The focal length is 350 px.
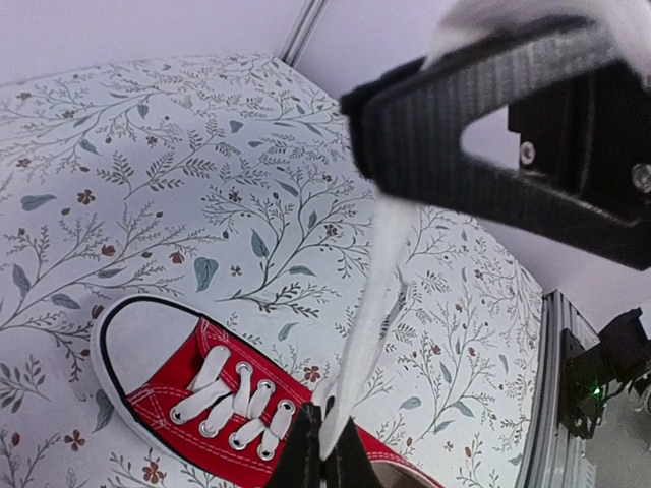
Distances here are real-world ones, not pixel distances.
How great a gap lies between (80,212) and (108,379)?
15.4 centimetres

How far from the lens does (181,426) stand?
14.6 centimetres

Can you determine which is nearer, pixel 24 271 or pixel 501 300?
pixel 24 271

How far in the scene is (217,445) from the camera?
145 millimetres

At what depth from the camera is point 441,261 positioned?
42.8cm

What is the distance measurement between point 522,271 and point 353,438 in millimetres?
570

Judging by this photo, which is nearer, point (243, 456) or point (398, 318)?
point (243, 456)

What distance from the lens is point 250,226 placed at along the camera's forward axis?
315 mm

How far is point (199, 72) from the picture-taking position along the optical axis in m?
0.466

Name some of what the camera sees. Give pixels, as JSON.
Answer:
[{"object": "white lace", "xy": [381, 280]}]

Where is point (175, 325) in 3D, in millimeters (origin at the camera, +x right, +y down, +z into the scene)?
(-83, 49, 180)

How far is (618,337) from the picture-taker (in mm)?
327

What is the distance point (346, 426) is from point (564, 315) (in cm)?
62.3

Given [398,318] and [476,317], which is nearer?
[398,318]

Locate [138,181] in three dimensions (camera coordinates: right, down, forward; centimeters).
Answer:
(-16.8, -5.3, 28.5)

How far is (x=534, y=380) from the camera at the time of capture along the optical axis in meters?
0.361

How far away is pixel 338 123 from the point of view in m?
0.553

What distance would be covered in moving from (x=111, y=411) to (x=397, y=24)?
67.6 centimetres
